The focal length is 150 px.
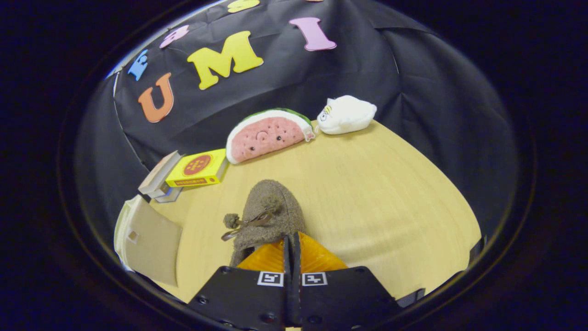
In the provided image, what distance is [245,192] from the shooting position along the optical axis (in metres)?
0.38

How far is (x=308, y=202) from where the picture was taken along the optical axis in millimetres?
300

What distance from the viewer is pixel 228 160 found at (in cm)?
52.9

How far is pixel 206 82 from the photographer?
20.32 inches

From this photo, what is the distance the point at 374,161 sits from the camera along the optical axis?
354 mm

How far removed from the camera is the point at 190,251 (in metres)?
0.23

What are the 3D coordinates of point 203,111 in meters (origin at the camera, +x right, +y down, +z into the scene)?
(-0.504, -0.340, 0.613)

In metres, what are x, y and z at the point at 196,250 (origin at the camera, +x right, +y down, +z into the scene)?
(-0.245, 0.228, 0.232)

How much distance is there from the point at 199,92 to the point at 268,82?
38.0 centimetres

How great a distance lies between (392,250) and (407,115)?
902 millimetres

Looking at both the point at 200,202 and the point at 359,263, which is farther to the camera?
the point at 200,202

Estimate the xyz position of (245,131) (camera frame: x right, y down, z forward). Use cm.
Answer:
(-16.7, -13.3, 43.9)

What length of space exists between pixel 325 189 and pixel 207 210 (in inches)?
12.94

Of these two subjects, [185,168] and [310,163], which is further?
[185,168]

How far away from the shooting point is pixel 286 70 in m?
0.56

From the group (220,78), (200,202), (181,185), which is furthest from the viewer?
(220,78)

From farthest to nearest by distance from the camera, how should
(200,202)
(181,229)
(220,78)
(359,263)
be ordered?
(220,78) > (200,202) > (181,229) > (359,263)

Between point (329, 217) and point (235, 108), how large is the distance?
0.70 m

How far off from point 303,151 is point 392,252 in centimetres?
40.3

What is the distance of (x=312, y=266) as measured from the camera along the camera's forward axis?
82 millimetres

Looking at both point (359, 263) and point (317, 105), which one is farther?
point (317, 105)

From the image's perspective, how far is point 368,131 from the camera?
19.44 inches

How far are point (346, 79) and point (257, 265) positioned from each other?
0.86 metres
